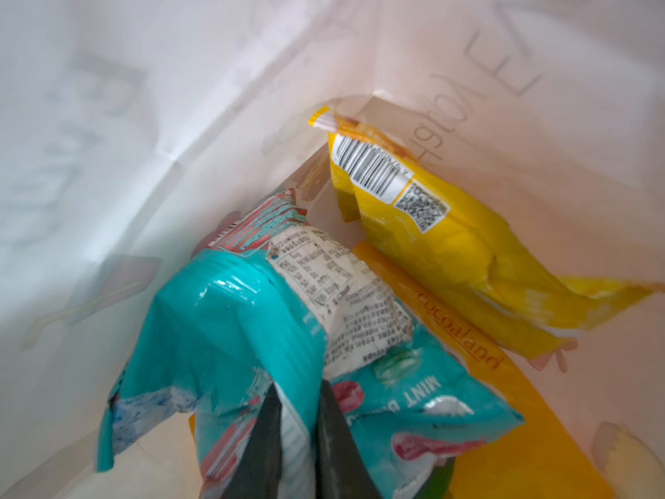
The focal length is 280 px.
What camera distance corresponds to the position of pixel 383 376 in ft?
0.327

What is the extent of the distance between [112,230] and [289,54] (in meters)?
0.068

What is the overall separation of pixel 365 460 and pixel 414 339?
40mm

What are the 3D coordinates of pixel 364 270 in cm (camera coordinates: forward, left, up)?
(11.0, -1.1, -0.7)

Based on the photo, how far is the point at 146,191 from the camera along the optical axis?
0.075 m

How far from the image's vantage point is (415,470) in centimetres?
9.1

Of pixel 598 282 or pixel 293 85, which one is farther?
pixel 598 282

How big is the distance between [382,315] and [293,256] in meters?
0.040

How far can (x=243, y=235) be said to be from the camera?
0.096 m

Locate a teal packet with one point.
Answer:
(231, 329)

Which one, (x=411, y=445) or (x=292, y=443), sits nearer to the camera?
(x=292, y=443)

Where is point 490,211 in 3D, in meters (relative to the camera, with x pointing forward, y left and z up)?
(0.102, -0.053, 0.012)

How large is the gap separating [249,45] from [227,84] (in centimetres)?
1.0

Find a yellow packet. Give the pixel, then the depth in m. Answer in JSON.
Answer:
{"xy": [452, 259], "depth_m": 0.110}

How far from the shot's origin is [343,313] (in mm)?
95

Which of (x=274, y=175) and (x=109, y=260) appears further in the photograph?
(x=274, y=175)

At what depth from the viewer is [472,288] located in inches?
4.42

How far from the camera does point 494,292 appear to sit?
107mm

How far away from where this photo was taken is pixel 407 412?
0.317ft
